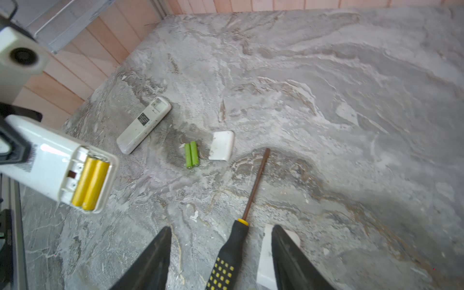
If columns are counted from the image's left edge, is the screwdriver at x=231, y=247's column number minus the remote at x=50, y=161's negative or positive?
Positive
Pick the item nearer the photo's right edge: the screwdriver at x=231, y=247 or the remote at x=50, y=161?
The screwdriver
